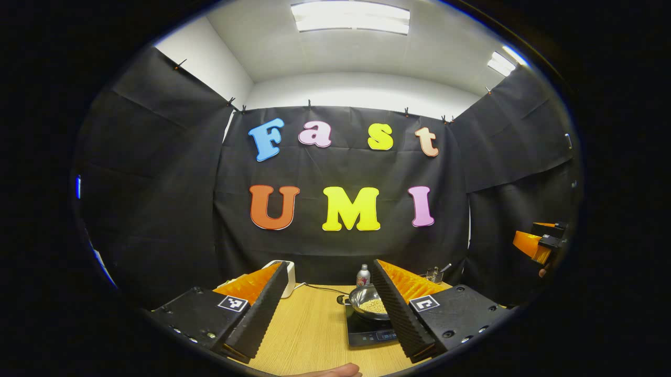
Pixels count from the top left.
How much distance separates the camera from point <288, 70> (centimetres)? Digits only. 179.7
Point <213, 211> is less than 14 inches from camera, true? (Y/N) N
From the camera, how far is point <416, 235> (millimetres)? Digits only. 918
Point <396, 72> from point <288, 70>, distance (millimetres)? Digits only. 1603
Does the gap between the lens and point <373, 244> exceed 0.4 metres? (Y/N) Y
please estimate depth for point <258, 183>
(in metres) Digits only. 0.959
